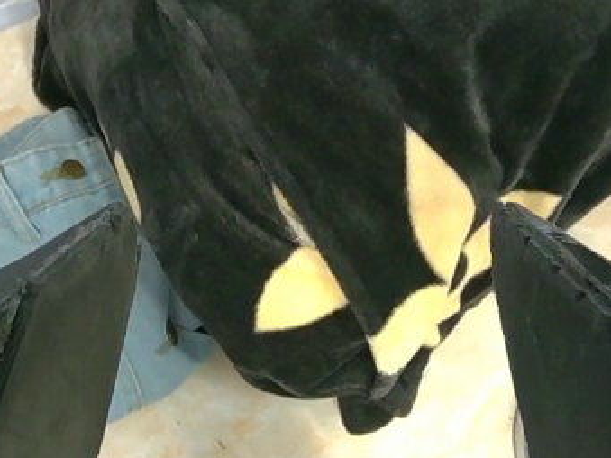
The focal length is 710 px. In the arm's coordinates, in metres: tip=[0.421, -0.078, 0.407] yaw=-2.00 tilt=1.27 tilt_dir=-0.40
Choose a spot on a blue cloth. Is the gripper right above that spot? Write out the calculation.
Blue cloth: pixel (45, 175)
Where the gripper would land: (355, 349)
Error right in the picture ≈ -0.207 m
Error up in the picture ≈ 0.114 m
Picture right, in the arm's axes = (cos(yaw), sin(yaw)) = (cos(-2.00), sin(-2.00)) = (-0.416, -0.909)
Picture up, in the arm's axes = (-sin(yaw), cos(yaw)) = (0.909, -0.416)
Move = error right · picture right + error up · picture up = -0.207 · (-0.416, -0.909) + 0.114 · (0.909, -0.416) = (0.190, 0.141) m
Target = tip + move = (0.421, -0.078) + (0.190, 0.141) = (0.611, 0.063) m
Length of the move = √(0.190² + 0.141²) = 0.237 m
Lined up (within 0.02 m)? 0.237 ≥ 0.02, so no
